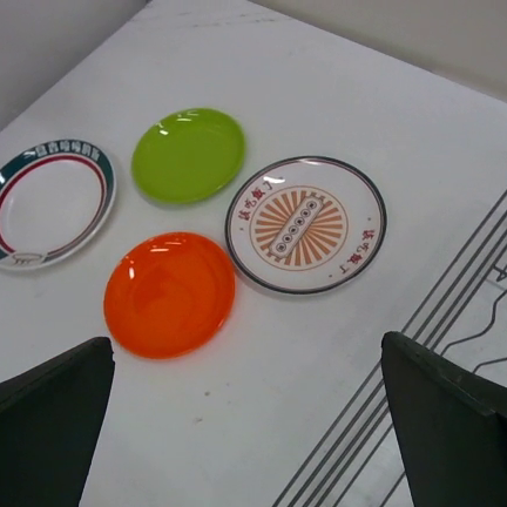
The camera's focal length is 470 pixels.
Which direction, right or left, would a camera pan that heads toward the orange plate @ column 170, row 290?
Left
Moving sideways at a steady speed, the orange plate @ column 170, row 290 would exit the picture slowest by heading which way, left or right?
Right
